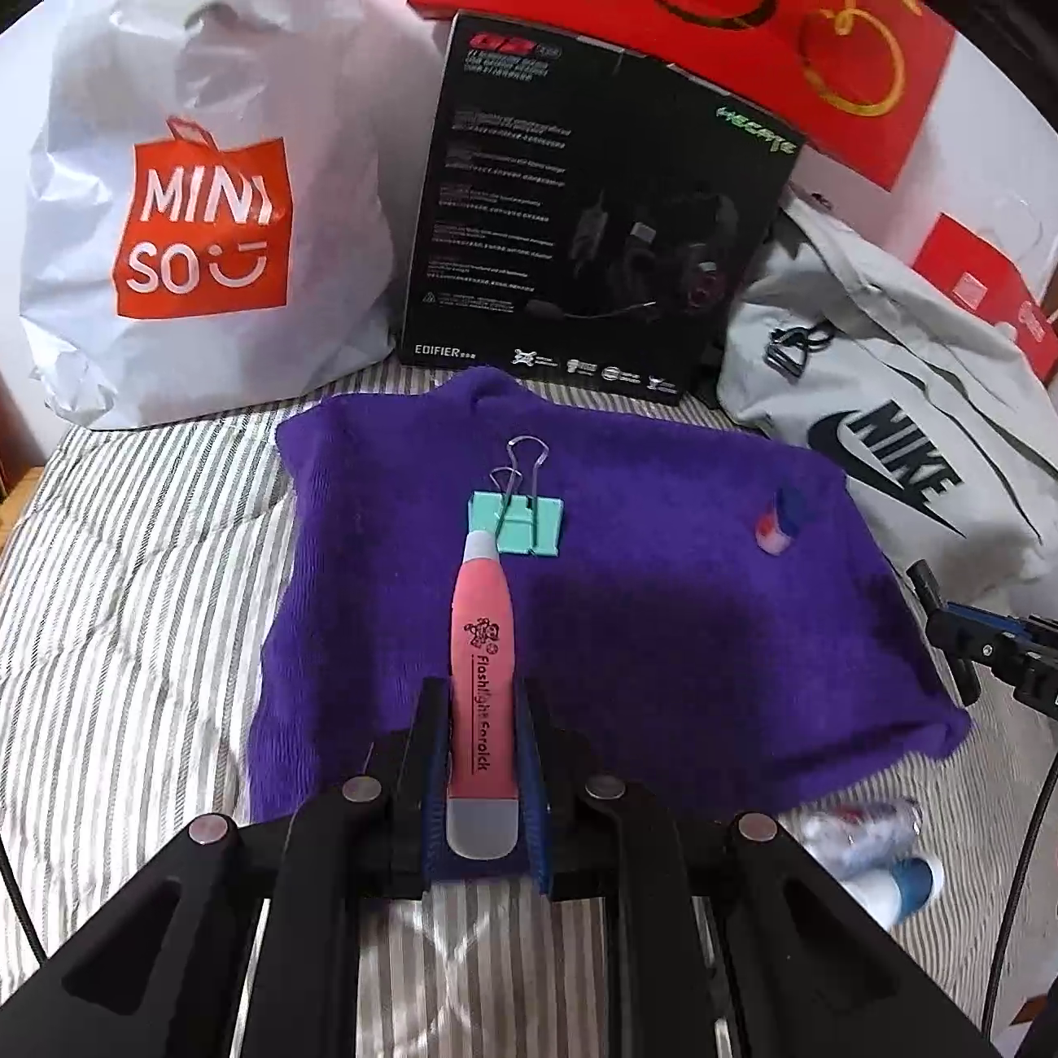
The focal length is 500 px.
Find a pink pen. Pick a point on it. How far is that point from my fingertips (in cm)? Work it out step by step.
Where the fingertips would meet: at (479, 696), depth: about 13.1 cm
Pink pen: at (479, 699), depth: about 11.6 cm
Ahead = object depth - fingertip depth = 11.6 - 13.1 = -1.5 cm
Right of the fingertips: about 0.0 cm
Down from the fingertips: about -0.3 cm
Total distance = sqrt(ahead^2 + right^2 + down^2) = sqrt((-1.5)^2 + 0.0^2 + (-0.3)^2) = 1.5 cm
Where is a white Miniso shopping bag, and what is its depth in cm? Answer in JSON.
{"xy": [193, 237], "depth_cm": 14.8}
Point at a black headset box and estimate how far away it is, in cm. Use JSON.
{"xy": [601, 237], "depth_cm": 23.8}
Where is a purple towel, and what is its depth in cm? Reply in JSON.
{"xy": [649, 636], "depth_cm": 22.1}
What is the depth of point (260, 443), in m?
0.255
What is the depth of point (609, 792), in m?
0.073
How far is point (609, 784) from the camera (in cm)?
7.6
